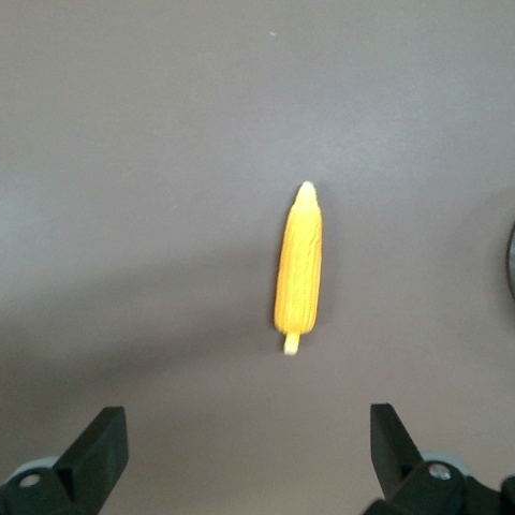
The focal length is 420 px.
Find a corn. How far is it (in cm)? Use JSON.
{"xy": [302, 247], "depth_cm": 47.8}
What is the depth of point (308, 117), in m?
0.50
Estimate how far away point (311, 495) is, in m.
0.57
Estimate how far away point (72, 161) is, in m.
0.51
